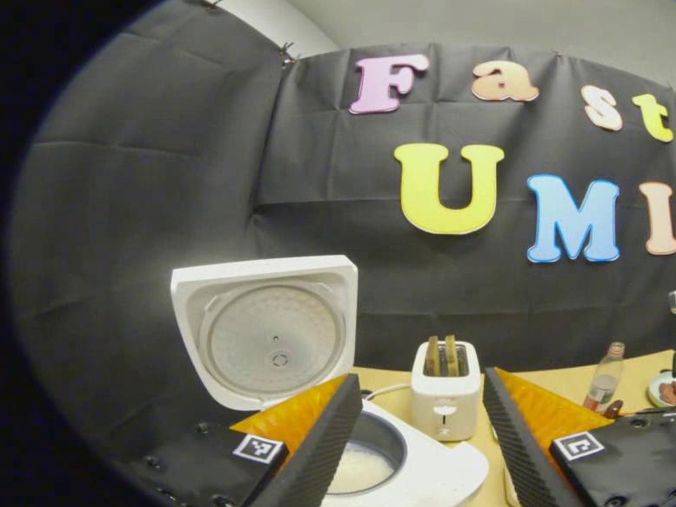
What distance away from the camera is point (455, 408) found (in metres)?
0.407

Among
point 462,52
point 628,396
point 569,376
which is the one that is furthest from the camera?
point 462,52

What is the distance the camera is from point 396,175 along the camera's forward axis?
874 millimetres

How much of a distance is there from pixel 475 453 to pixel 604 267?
0.878 meters

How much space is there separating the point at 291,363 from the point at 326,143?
2.794 ft

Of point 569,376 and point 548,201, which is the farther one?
point 548,201

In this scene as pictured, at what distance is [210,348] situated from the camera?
1.056 feet

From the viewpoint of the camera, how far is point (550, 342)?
2.325 ft

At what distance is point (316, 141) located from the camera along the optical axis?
970 millimetres

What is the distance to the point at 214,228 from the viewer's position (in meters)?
0.889

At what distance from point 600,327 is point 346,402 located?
106.4 cm

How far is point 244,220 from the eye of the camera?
0.997 m

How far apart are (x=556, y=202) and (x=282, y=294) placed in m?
0.876

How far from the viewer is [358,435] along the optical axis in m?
0.415

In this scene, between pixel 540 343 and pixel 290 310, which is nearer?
pixel 290 310

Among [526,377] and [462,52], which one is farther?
[462,52]

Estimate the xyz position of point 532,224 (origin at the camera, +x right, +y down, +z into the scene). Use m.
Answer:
(0.611, -0.110, 0.720)

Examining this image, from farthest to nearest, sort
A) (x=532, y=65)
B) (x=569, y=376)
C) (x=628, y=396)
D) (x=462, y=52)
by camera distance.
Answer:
1. (x=462, y=52)
2. (x=532, y=65)
3. (x=569, y=376)
4. (x=628, y=396)

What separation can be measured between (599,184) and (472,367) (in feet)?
2.750

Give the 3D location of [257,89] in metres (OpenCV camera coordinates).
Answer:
(-0.396, -0.752, 0.937)

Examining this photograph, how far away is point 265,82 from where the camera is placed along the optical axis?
3.164 feet

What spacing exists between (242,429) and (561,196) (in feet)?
3.306

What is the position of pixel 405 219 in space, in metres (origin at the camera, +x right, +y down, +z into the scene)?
(0.214, -0.124, 0.863)
